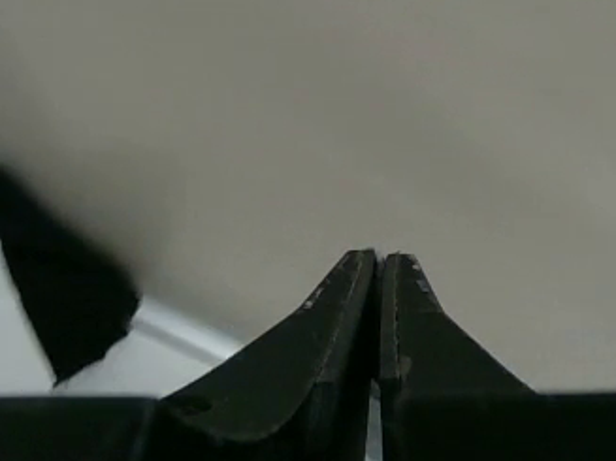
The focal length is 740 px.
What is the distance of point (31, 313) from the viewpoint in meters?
0.527

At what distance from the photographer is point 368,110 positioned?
0.428 metres

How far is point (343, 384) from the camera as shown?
0.269 ft

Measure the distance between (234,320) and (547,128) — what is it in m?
0.310

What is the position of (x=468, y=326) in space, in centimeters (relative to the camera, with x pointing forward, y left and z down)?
(55.6, -12.3, 7.3)

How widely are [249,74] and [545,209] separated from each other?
0.202m

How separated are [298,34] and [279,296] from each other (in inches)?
9.26

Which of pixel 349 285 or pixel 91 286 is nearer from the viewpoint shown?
pixel 349 285

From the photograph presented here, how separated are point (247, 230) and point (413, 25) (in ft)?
0.674

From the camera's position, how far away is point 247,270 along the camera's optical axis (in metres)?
0.559

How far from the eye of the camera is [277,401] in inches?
3.05

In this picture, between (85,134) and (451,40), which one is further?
(85,134)

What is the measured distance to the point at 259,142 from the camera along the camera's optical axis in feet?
1.523

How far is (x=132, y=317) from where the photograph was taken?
605mm

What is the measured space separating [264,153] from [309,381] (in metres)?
0.393

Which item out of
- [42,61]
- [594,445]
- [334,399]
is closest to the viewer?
[594,445]

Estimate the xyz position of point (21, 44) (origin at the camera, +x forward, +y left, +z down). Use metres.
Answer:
(0.449, 0.167, -0.110)

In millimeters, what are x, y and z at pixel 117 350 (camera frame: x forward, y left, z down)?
(583, 142, 91)

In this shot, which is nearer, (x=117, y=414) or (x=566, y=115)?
(x=117, y=414)

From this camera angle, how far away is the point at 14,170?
53.0 cm

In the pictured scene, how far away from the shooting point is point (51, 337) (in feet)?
1.748

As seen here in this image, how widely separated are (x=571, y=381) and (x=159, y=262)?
34.0cm

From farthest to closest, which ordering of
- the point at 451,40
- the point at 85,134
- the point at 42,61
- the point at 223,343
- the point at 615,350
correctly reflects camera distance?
the point at 223,343 > the point at 615,350 > the point at 85,134 > the point at 42,61 > the point at 451,40
